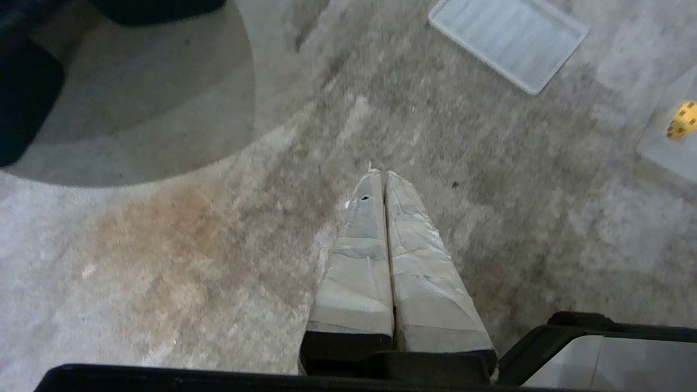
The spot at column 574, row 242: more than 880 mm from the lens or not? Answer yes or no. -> no
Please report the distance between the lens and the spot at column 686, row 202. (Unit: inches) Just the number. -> 25
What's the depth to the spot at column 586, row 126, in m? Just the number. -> 0.66
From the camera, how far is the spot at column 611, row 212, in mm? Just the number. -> 628
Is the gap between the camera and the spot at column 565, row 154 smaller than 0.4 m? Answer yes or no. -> no
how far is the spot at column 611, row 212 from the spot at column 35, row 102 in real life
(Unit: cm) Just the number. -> 108
